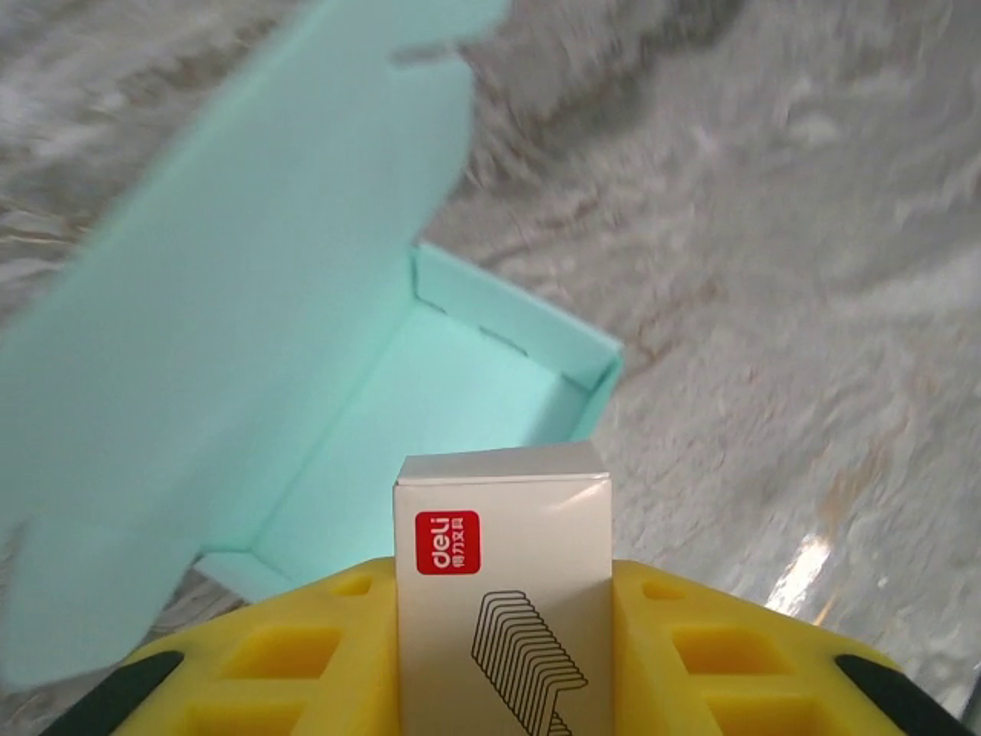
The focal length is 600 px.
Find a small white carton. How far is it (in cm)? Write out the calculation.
Position in the image: (503, 537)
Opposite edges: (397, 589), (609, 589)
Size in the image = 609 - 397 = 212 px
Actual size ≈ 2.8 cm
Depth = focal length * actual size / size in the image = 600 * 2.8 / 212 = 7.9 cm
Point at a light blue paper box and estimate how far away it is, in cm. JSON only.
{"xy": [446, 413], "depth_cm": 27.9}
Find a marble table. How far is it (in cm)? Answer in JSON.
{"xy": [797, 230], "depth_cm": 33.0}
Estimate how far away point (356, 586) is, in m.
0.08
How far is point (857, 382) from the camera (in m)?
0.30
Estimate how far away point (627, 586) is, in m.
0.08
